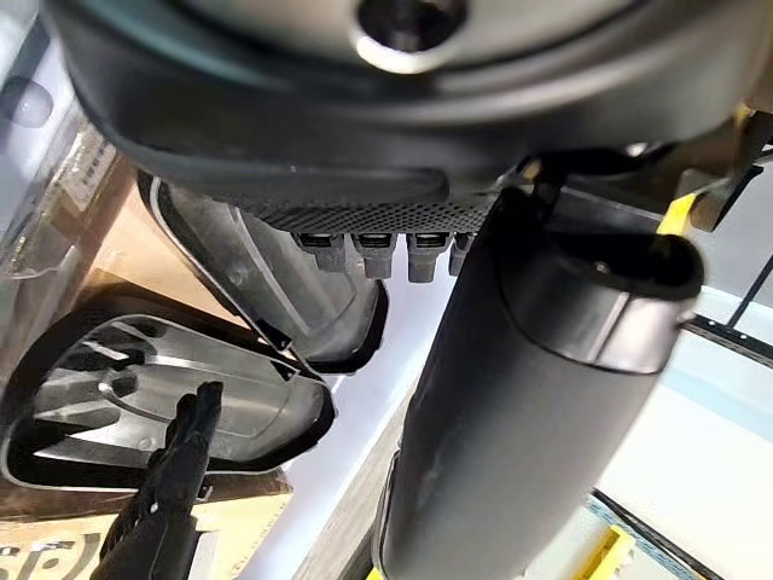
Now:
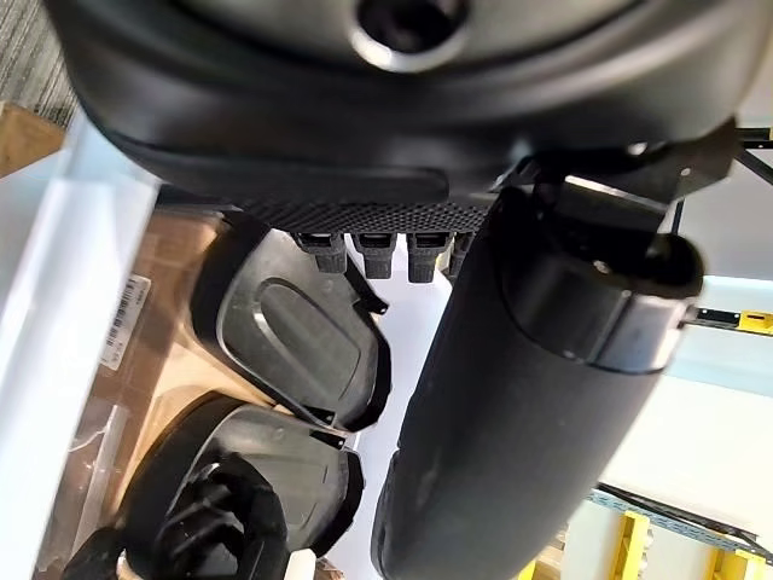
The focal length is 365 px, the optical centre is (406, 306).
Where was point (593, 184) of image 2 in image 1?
moved
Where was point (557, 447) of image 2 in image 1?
on the gripper
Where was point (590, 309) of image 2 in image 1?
on the gripper
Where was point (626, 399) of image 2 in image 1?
on the gripper
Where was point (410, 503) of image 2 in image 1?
on the gripper
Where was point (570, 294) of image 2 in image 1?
on the gripper
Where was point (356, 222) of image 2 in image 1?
on the gripper
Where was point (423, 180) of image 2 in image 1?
on the gripper
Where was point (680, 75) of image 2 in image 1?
on the gripper
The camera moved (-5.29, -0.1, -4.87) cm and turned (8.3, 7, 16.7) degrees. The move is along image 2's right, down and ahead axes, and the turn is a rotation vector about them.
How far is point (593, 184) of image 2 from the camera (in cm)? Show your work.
In image 1: it moved, so can't triangulate
Estimated depth ≈ 5.2 cm
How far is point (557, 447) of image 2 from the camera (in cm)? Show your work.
In image 1: it moves with the camera, so can't triangulate
Estimated depth ≈ 6.6 cm
